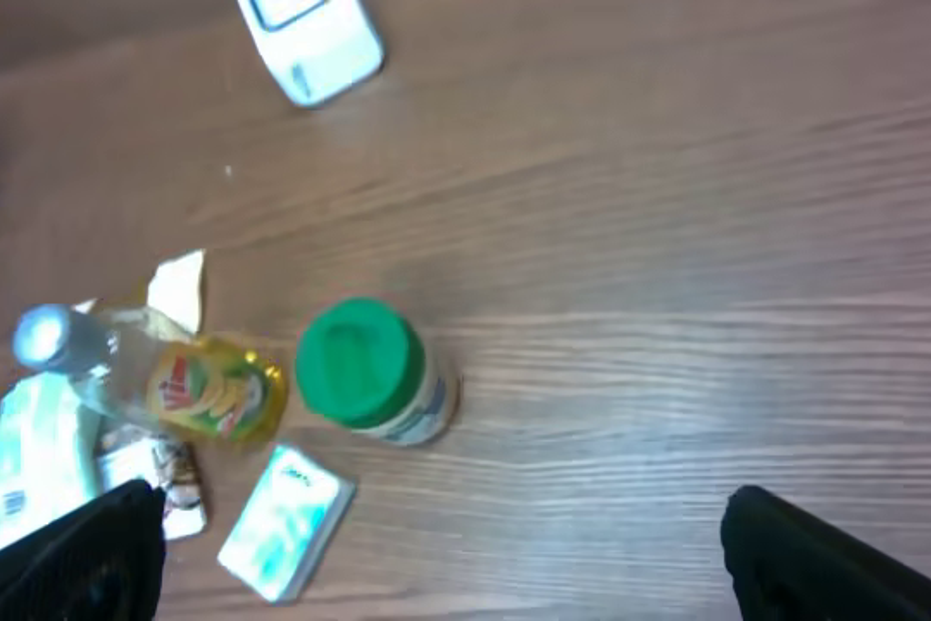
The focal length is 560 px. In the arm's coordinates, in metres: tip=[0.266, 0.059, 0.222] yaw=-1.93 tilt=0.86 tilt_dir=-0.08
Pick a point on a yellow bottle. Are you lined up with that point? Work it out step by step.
Yellow bottle: at (173, 380)
Going straight down, the gripper lands at: (587, 530)
Offset right in the picture ≈ -0.206 m
Offset up in the picture ≈ 0.073 m
Picture right, in the arm's axes = (cos(yaw), sin(yaw)) = (cos(-1.93), sin(-1.93)) = (-0.352, -0.936)
Picture up, in the arm's axes = (-sin(yaw), cos(yaw)) = (0.936, -0.352)
Move = offset right × picture right + offset up × picture up = -0.206 × (-0.352, -0.936) + 0.073 × (0.936, -0.352) = (0.141, 0.167) m
New position = tip + move = (0.266, 0.059) + (0.141, 0.167) = (0.407, 0.226) m
Length of the move = √(0.141² + 0.167²) = 0.219 m
Lined up (within 0.02 m)? 0.219 ≥ 0.02, so no
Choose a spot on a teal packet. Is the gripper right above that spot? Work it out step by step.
Teal packet: at (299, 501)
Going straight down, the gripper lands at: (587, 530)
Offset right in the picture ≈ -0.164 m
Offset up in the picture ≈ 0.014 m
Picture right, in the arm's axes = (cos(yaw), sin(yaw)) = (cos(-1.93), sin(-1.93)) = (-0.352, -0.936)
Picture up, in the arm's axes = (-sin(yaw), cos(yaw)) = (0.936, -0.352)
Move = offset right × picture right + offset up × picture up = -0.164 × (-0.352, -0.936) + 0.014 × (0.936, -0.352) = (0.071, 0.149) m
New position = tip + move = (0.266, 0.059) + (0.071, 0.149) = (0.337, 0.208) m
Length of the move = √(0.071² + 0.149²) = 0.165 m
Lined up (within 0.02 m)? 0.165 ≥ 0.02, so no
